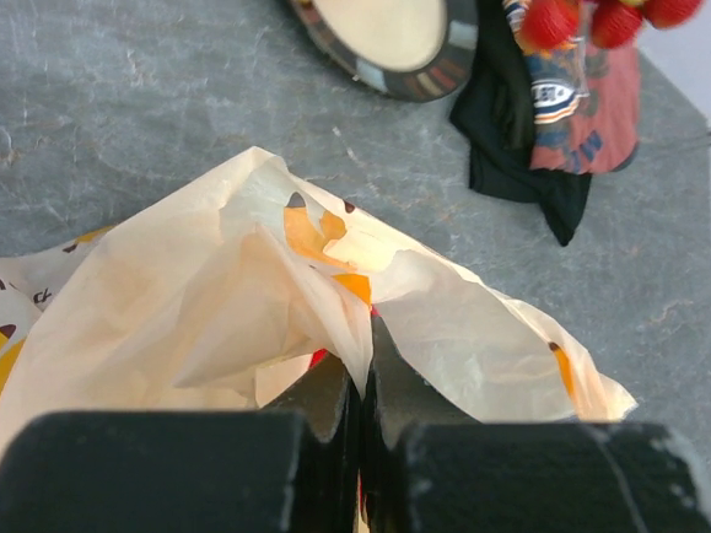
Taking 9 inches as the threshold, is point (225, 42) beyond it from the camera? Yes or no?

yes

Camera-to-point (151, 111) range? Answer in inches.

approximately 12.3 inches

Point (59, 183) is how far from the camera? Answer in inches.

approximately 11.0 inches

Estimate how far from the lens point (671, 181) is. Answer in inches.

approximately 29.1 inches

